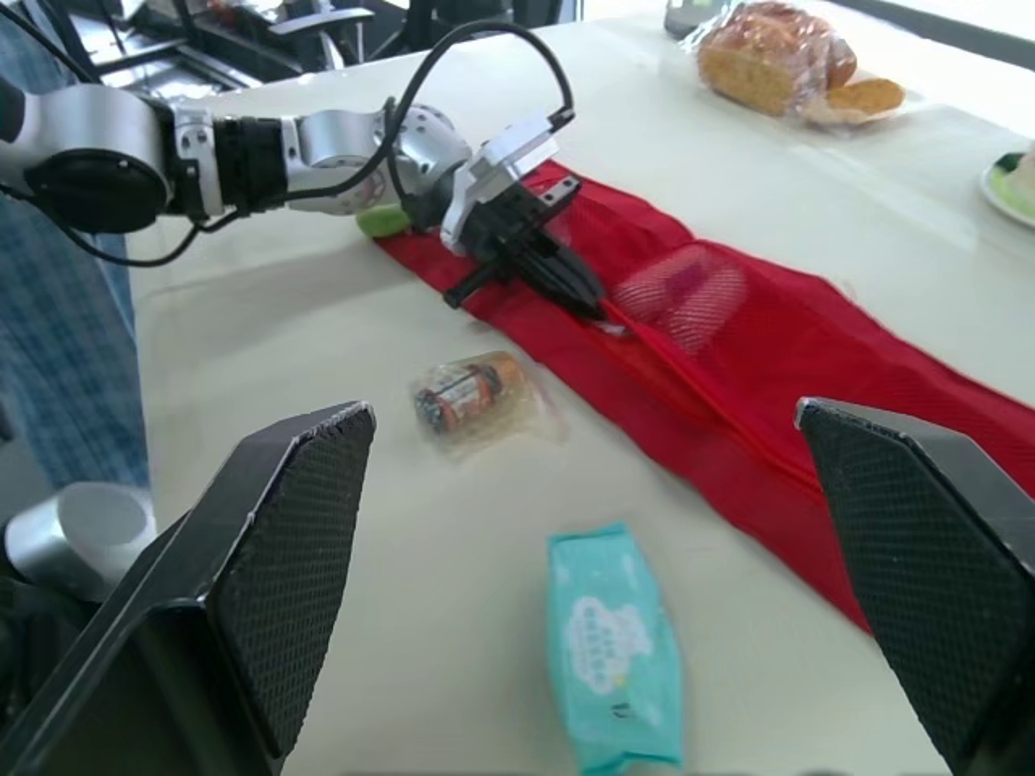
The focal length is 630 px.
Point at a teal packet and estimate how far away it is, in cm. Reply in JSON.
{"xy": [616, 666], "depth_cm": 24.4}
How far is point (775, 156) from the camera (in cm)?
56.9
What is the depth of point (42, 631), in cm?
36.7
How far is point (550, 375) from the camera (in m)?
0.391
